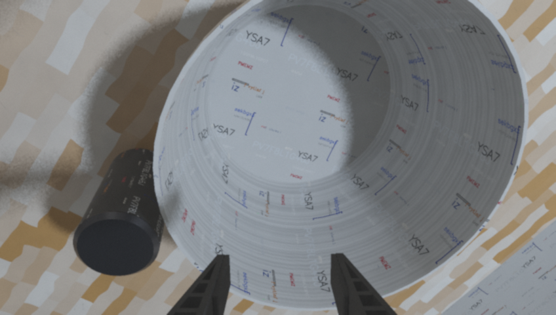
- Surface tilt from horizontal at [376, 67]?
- 0°
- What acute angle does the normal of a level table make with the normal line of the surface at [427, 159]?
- 79°
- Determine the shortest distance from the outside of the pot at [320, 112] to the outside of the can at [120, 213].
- 1.2 in
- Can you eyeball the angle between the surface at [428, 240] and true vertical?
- 6°
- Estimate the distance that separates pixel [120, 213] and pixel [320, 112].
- 8.7 in
